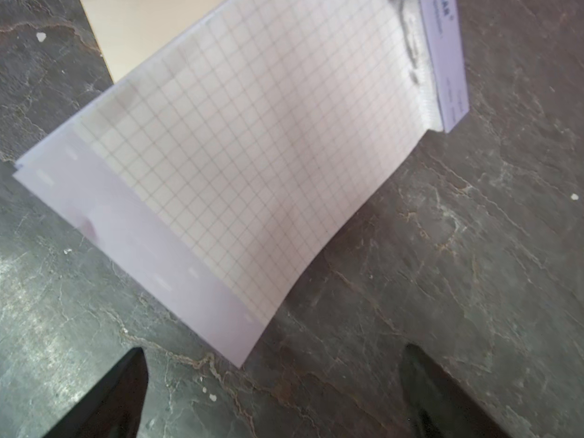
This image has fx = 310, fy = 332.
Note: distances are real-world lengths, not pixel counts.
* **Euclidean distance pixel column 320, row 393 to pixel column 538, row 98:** 30.5 centimeters
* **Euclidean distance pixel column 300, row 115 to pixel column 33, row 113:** 17.3 centimeters
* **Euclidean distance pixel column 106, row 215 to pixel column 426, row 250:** 20.6 centimeters
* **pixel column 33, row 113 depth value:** 17.4 centimeters
